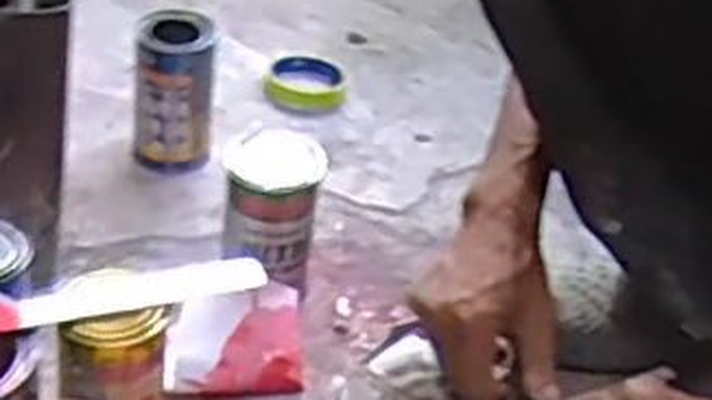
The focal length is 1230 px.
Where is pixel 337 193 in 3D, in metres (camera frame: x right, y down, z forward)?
(-0.017, -0.006, 1.089)

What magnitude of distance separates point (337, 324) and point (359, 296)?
42 millimetres

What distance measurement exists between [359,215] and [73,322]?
37.8 cm

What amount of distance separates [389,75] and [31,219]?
47.6cm

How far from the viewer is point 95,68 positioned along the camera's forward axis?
119.4 cm

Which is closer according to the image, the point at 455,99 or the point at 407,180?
the point at 407,180

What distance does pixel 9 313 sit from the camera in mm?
745

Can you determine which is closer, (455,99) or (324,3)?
(455,99)

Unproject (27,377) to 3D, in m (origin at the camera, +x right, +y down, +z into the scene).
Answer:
(-0.193, 0.104, 0.714)

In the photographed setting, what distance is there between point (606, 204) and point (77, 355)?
364mm

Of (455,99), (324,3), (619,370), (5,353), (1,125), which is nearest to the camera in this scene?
(5,353)

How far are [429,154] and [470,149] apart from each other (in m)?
0.039

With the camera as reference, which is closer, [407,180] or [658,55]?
[658,55]

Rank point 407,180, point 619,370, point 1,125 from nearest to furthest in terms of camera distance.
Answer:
point 1,125, point 619,370, point 407,180

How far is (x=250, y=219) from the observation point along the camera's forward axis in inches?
36.05

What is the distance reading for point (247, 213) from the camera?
0.912 metres

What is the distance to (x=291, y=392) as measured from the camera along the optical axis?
89.9 centimetres

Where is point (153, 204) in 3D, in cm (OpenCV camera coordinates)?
(-17.4, 0.4, 105.2)

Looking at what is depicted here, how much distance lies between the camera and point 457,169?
1140 mm

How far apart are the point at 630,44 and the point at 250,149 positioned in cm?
28.8

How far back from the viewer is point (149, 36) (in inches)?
40.19

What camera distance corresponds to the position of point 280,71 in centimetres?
121.7

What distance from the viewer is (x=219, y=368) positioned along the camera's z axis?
2.869ft
